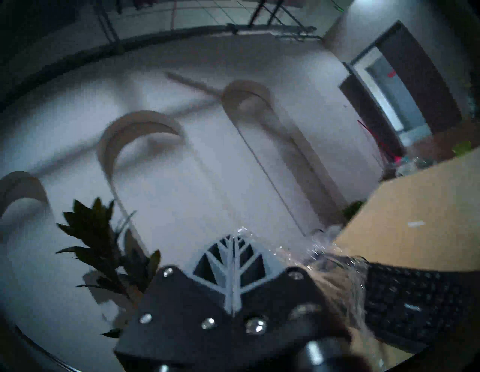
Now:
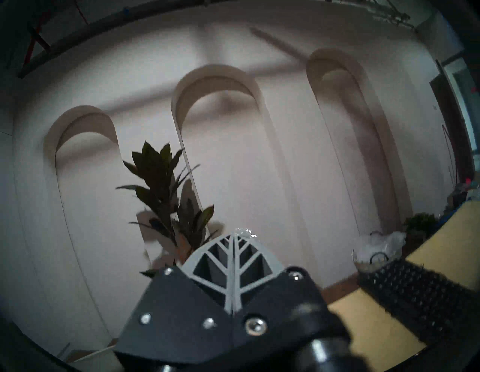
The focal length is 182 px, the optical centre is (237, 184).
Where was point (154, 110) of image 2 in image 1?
[80, 165]
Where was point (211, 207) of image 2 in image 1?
[157, 251]
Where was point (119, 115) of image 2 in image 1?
[48, 175]
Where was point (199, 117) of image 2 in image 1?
[128, 164]
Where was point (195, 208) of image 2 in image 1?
[141, 256]
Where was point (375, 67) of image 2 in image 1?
[283, 88]
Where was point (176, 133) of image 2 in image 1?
[106, 184]
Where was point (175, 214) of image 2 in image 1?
[121, 267]
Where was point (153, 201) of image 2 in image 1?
[95, 258]
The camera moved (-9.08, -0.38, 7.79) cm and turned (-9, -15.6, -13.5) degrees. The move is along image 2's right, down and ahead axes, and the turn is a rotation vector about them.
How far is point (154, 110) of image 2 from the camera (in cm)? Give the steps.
Match in image 1: (80, 165)
Lens distortion: too large to triangulate
Estimated depth ≈ 143.9 cm
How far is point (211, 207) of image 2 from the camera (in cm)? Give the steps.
Match in image 1: (157, 251)
Lens distortion: small
Corrected for the turn = (157, 251) rotated by (9, 15.6, 13.5) degrees = (204, 204)
Parallax in x = 204 − 211 = -7 px, too small to triangulate
Estimated depth ≈ 136.1 cm
